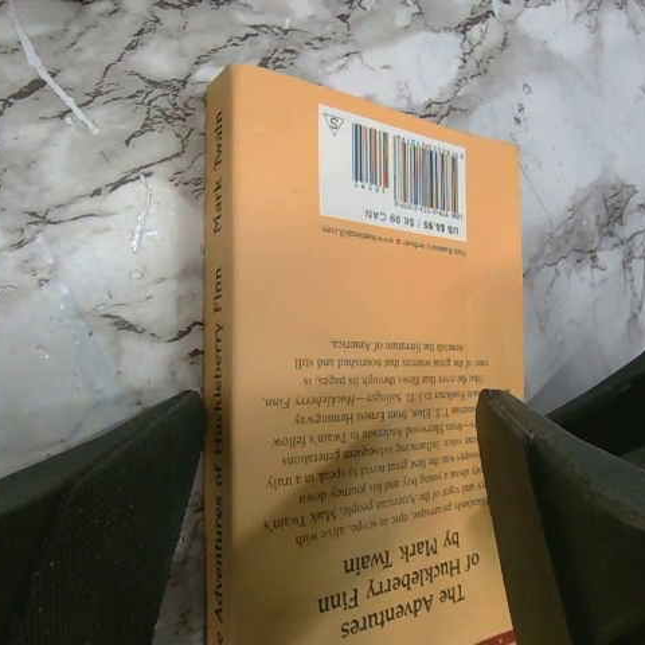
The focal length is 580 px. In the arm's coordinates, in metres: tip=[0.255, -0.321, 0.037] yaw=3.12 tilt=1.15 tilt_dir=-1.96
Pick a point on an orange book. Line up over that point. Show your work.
Orange book: pixel (363, 323)
Going straight down, the gripper lands at: (324, 402)
Error right in the picture ~ 0.013 m
Error up in the picture ~ 0.022 m
Picture right, in the arm's axes = (cos(yaw), sin(yaw)) = (cos(3.12), sin(3.12)) = (-1.000, 0.022)
Picture up, in the arm's axes = (-sin(yaw), cos(yaw)) = (-0.022, -1.000)
Move = error right * picture right + error up * picture up = 0.013 * (-1.000, 0.022) + 0.022 * (-0.022, -1.000) = (-0.013, -0.022) m
Target = tip + move = (0.255, -0.321) + (-0.013, -0.022) = (0.242, -0.343) m
Distance to move = sqrt((-0.013)**2 + (-0.022)**2) = 0.026 m
Already lined up (within 0.02 m)? 0.026 >= 0.02, so no
